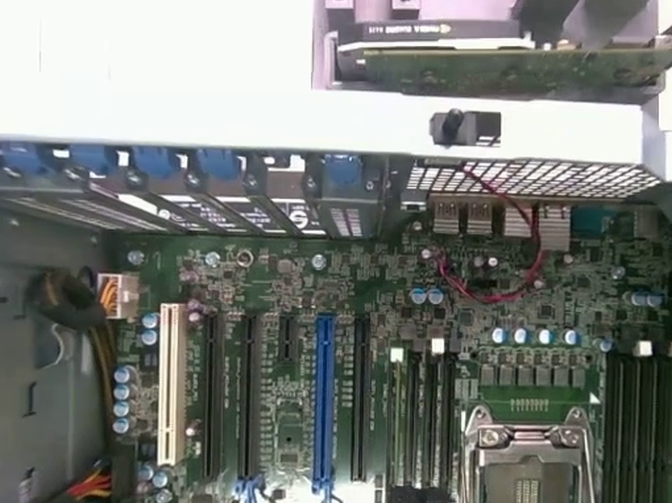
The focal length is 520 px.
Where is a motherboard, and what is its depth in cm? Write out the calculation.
Pixel: (299, 377)
Opposite edges: (113, 421), (605, 394)
Size in the image = sqrt((605 - 113)^2 + (421 - 394)^2) = 493 px
Actual size: about 27.4 cm
Distance from the camera = focal length * actual size / size in the image = 520 * 27.4 / 493 = 28.9 cm
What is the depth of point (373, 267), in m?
0.292
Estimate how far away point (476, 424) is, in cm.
29.4
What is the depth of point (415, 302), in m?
0.284
